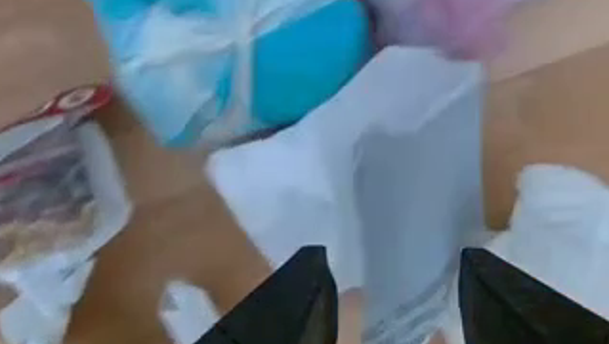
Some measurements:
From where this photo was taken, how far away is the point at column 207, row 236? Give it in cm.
15.8 centimeters

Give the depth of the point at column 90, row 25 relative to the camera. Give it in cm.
15.3 centimeters

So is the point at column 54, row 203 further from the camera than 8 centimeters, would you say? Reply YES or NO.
YES

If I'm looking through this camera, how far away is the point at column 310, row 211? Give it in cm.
12.2 centimeters

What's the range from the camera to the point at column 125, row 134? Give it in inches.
6.1 inches

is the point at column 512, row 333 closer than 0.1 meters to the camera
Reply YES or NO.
YES

